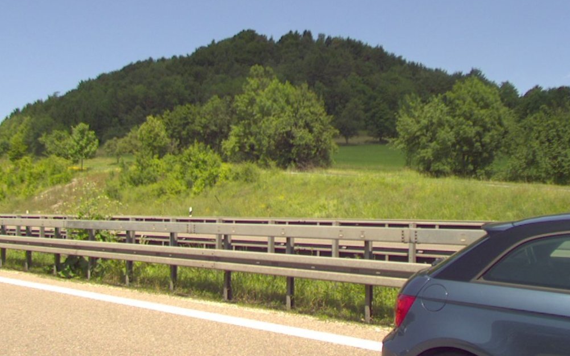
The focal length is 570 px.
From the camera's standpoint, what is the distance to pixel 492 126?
2260 inches

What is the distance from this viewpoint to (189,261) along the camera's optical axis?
9180 millimetres

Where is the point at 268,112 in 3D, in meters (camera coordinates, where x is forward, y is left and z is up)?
(65.73, 2.01, 7.33)

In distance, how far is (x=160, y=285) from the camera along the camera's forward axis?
10.1m

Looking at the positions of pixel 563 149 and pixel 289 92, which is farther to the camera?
pixel 289 92

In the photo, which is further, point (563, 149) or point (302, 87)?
point (302, 87)

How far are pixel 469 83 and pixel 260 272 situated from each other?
57087 mm

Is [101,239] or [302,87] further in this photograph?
[302,87]

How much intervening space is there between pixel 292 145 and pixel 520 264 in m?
60.0

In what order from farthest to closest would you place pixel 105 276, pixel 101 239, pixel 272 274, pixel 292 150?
pixel 292 150 → pixel 101 239 → pixel 105 276 → pixel 272 274

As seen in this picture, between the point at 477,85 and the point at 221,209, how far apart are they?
33.3 metres

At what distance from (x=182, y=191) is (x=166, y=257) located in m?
37.7

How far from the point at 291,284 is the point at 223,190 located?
37008 millimetres

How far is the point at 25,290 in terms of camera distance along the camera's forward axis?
9.45m

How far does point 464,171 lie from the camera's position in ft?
187

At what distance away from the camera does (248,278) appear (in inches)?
360

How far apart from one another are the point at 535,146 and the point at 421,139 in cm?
1033

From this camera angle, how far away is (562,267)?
132 inches

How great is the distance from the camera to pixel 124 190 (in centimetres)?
5368

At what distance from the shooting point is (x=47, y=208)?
55.5 metres

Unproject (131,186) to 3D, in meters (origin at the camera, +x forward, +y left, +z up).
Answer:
(53.61, 14.76, -0.78)

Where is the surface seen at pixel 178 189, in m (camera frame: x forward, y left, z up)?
(46.96, 8.92, -0.93)

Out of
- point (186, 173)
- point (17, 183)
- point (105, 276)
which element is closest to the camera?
point (105, 276)
